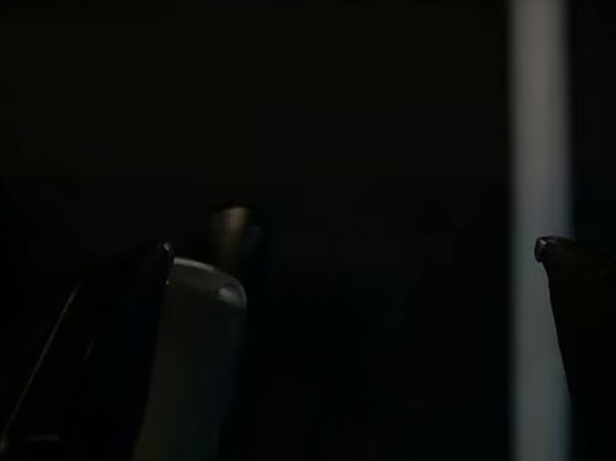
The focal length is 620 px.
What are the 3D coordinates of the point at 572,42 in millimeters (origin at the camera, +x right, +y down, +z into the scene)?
(289, -205, 660)

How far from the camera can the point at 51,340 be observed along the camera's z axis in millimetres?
84

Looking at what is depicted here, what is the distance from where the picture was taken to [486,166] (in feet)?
2.224

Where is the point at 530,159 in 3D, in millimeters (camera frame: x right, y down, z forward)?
(246, -79, 680)

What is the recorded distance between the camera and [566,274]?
4.11 inches

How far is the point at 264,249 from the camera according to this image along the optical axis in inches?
26.36

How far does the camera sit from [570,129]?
677mm

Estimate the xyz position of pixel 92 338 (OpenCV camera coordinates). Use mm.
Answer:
(-28, 14, 81)

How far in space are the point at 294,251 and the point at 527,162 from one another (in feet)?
0.902

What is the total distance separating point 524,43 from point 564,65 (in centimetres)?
5.1

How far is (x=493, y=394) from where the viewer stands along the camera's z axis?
710mm

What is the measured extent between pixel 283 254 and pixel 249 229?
4.5cm

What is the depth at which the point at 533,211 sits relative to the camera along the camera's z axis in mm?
690

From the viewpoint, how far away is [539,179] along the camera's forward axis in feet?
2.246

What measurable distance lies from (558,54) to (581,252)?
634 millimetres

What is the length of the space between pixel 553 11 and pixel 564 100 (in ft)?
0.320

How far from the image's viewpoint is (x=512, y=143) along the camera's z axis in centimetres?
67.6
